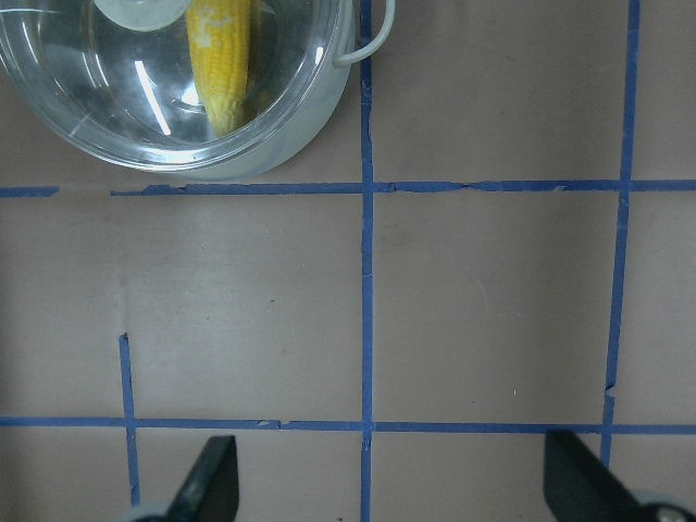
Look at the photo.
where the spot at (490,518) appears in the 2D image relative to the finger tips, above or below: below
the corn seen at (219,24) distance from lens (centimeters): 37.0
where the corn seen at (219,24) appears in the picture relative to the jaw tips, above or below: above
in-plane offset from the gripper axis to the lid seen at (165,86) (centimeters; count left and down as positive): (+17.2, -18.3)
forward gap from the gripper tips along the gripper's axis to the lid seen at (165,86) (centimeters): 29.1
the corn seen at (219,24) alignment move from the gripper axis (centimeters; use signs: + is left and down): (+11.0, -21.3)
